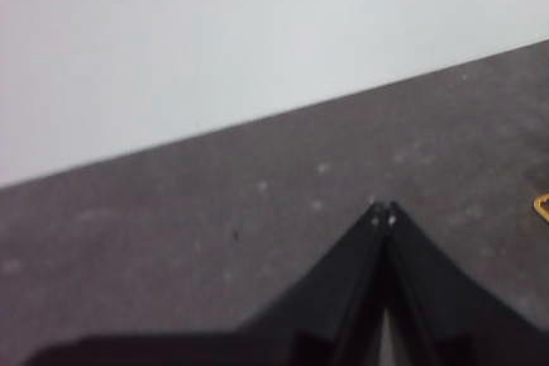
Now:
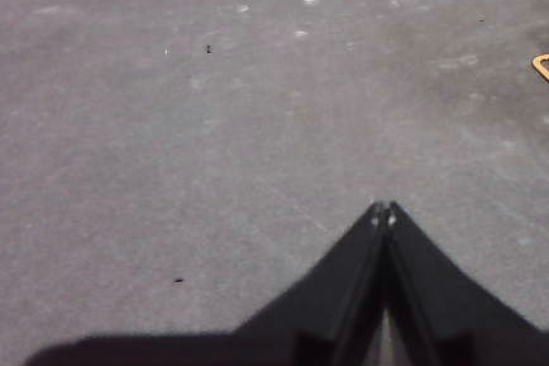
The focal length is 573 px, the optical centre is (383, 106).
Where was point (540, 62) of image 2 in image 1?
[540, 205]
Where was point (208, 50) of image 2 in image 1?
[235, 236]
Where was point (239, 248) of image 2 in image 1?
out of view
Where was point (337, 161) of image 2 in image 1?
hidden
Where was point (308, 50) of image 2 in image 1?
[326, 222]
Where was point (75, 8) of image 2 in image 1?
[110, 209]
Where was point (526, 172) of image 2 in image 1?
hidden
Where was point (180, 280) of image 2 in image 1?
out of view
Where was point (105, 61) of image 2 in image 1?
[144, 264]
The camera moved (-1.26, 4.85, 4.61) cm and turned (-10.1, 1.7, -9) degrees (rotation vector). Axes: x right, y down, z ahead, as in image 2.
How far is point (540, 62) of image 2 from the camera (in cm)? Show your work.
In image 1: (540, 205)
Lens distortion: small
Corrected for the turn = (540, 205) rotated by (10.1, -1.7, 9) degrees = (510, 124)
Shift in y = 124 − 62 = 62 px
Pixels from centre = 124 − 106 = 18 px
Depth = (focal length × move down − pixels from centre × move ahead) ÷ shift = (573 × 4.85 − 18 × 4.61) ÷ 62 = (2779.05 − 82.98) ÷ 62 = 2696.07 ÷ 62 = 43.5 cm
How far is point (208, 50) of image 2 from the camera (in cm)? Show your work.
In image 1: (235, 236)
Lens distortion: small
Corrected for the turn = (235, 236) rotated by (10.1, -1.7, 9) degrees = (209, 108)
Shift in y = 108 − 50 = 58 px
Pixels from centre = 108 − 106 = 2 px
Depth = (focal length × move down − pixels from centre × move ahead) ÷ shift = (573 × 4.85 − 2 × 4.61) ÷ 58 = (2779.05 − 9.22) ÷ 58 = 2769.83 ÷ 58 = 47.8 cm
